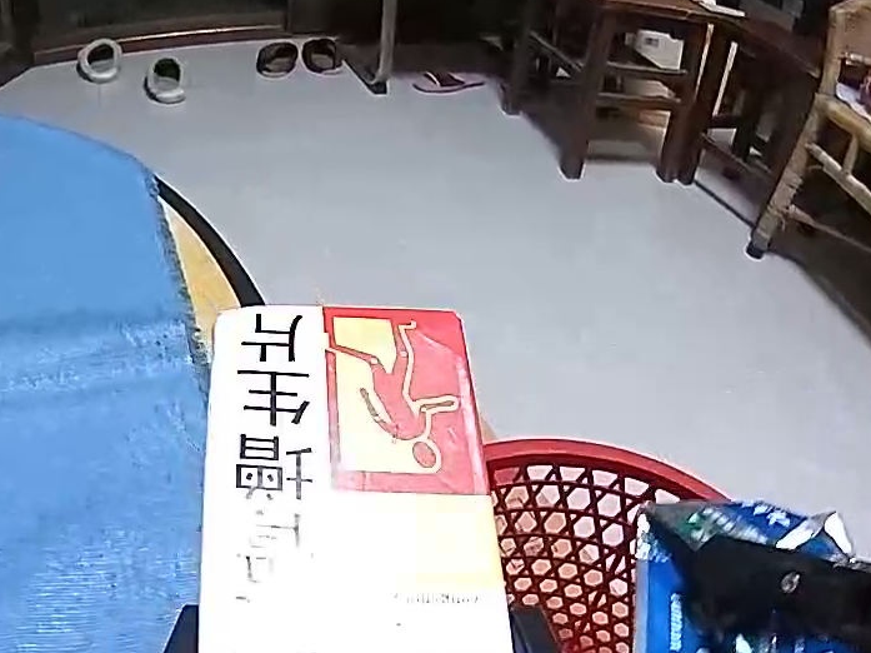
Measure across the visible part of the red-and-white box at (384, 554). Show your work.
Actual span ≈ 4.3 cm
Endpoints: (203, 554), (497, 554)
Apparent span = 497 − 203 = 294 px
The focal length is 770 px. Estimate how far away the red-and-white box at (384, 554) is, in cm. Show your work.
Depth = focal length × actual span / apparent span = 770 × 4.3 / 294 = 11.3 cm
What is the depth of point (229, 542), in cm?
10.8
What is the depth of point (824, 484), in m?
1.15
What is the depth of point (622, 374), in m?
1.30
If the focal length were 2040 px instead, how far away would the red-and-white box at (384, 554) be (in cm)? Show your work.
Depth = focal length × actual span / apparent span = 2040 × 4.3 / 294 = 29.8 cm
